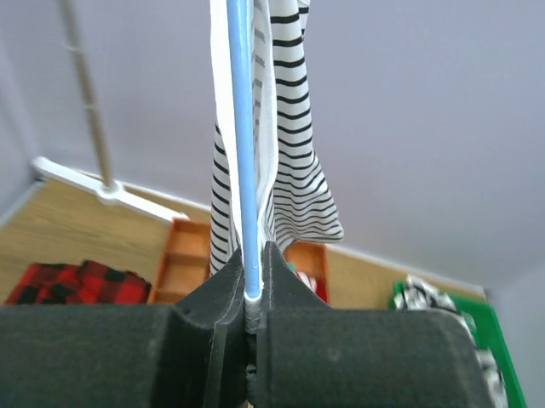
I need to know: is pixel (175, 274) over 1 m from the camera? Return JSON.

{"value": false}

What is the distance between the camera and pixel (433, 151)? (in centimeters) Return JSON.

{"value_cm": 61.1}

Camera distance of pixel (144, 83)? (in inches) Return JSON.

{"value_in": 24.0}

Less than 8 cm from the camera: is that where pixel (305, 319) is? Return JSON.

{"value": true}

